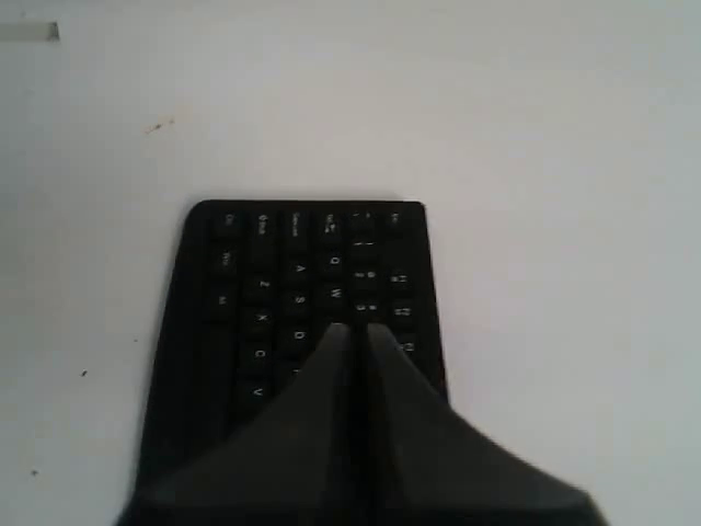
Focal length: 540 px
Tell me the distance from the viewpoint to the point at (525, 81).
398 mm.
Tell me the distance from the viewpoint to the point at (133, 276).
302 mm.
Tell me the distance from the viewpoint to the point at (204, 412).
252 mm.
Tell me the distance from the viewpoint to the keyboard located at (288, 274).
288 mm.
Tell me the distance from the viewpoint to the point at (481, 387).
283 mm.
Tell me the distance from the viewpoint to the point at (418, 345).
273 mm.
